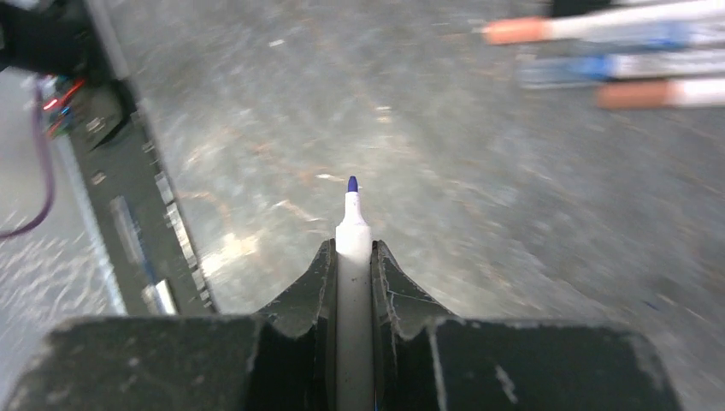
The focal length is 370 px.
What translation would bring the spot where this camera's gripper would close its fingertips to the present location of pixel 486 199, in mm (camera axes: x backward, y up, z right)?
(-73, 21, 77)

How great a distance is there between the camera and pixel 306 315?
77mm

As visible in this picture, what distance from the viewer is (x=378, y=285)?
9.8 cm

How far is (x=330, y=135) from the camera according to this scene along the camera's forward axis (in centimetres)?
26.6

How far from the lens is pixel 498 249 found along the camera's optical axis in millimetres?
220

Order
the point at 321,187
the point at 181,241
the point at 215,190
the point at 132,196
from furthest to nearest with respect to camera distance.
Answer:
the point at 132,196 → the point at 181,241 → the point at 215,190 → the point at 321,187

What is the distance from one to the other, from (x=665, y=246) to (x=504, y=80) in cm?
12.1

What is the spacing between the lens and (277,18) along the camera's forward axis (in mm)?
282

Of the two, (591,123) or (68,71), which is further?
(68,71)

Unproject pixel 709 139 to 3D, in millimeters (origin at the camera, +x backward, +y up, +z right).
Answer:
(-177, 33, 168)

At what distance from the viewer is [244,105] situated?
0.983 ft

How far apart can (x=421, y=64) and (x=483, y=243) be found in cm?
11.9

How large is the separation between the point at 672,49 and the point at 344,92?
0.593 feet

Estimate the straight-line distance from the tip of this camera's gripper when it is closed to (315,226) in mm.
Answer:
130

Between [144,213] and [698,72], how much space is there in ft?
1.364

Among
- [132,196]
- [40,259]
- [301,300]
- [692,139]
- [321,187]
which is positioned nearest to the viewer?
[301,300]

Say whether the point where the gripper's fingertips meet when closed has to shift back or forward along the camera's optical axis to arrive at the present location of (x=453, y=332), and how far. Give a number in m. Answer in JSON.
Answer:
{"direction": "back", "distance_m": 0.116}

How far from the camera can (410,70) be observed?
239 mm

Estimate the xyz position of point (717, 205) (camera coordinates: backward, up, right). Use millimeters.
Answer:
(-177, 0, 172)

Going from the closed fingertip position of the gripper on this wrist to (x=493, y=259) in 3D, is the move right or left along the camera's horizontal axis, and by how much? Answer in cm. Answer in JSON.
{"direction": "right", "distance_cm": 8.2}

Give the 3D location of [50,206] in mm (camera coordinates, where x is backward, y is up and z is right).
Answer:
(-426, 0, -362)

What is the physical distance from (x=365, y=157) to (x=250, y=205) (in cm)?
10.9

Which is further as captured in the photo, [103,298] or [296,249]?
[103,298]

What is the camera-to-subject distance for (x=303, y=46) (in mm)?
273

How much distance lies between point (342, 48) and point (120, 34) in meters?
0.257

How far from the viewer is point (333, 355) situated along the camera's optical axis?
0.310 feet

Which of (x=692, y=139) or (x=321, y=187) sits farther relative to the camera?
(x=321, y=187)
